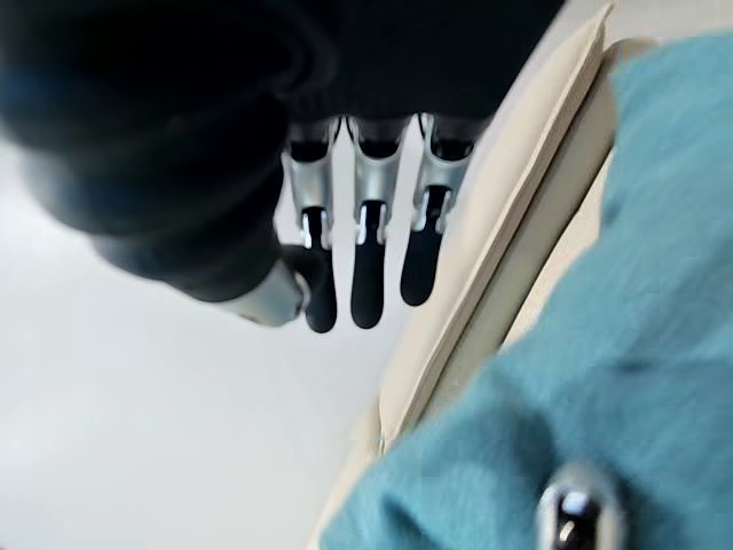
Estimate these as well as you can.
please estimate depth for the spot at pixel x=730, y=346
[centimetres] The spot at pixel x=730, y=346 sits about 8.6cm away.
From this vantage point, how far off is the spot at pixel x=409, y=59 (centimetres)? I'd estimate 6.6cm.
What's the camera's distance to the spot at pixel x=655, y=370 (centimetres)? It's 9.2cm away.
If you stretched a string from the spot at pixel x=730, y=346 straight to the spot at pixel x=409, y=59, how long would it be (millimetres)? It comes to 100mm.
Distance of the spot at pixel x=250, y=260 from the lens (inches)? It's 3.1in away.
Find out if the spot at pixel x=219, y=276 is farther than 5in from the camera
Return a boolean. false
